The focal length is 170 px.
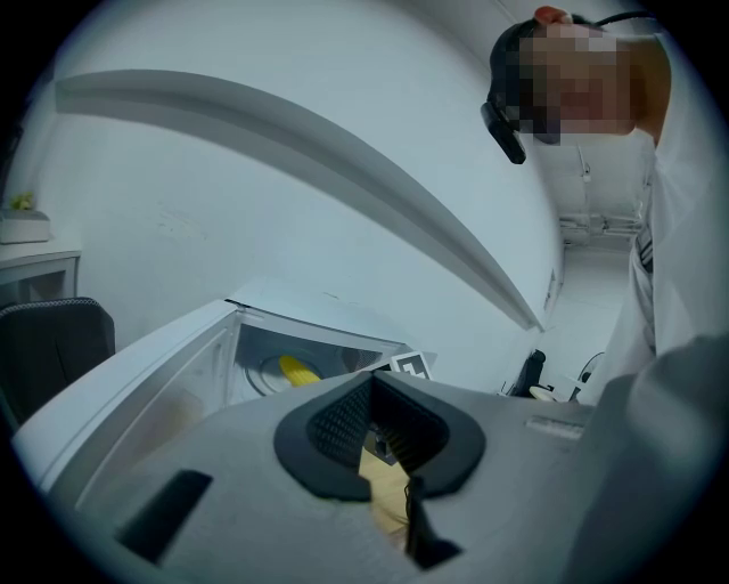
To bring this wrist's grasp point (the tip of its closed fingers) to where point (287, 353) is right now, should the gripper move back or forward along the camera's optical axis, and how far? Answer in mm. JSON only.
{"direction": "forward", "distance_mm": 386}

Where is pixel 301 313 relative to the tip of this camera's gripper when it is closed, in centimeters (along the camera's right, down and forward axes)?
(-13.1, -1.1, 19.4)

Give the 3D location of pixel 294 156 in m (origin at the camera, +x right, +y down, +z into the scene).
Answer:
(-0.275, -0.500, 0.522)

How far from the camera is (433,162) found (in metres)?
0.578

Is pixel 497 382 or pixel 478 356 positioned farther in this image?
pixel 497 382

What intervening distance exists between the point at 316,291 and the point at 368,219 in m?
0.365

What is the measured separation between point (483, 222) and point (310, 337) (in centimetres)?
95.6

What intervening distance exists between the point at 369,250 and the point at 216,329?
0.621 m

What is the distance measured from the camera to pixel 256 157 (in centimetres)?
46.7

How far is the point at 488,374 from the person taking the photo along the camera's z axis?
1.529 metres

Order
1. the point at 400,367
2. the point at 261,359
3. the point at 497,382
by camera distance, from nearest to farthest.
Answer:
1. the point at 400,367
2. the point at 261,359
3. the point at 497,382

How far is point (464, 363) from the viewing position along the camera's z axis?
122.4 centimetres

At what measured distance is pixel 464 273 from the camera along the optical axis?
101.1 cm

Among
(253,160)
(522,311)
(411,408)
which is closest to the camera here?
(411,408)

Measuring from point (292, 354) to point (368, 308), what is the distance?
37.6cm

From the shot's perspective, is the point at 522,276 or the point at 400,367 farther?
the point at 522,276

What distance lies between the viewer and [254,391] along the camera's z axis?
11.94 inches

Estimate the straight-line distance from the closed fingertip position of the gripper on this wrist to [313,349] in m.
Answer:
0.516

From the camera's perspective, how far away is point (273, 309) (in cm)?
26.4

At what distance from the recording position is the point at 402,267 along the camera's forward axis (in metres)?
0.802

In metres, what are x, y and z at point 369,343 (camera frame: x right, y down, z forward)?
(0.004, 0.112, 0.347)

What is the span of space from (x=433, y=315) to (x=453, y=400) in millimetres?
952

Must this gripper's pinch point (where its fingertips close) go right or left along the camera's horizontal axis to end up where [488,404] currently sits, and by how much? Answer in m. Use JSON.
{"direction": "right", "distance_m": 0.046}

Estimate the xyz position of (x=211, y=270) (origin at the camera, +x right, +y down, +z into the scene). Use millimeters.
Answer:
(-545, -66, 476)

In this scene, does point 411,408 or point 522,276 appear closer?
point 411,408

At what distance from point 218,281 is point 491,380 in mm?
2531

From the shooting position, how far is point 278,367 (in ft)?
1.377
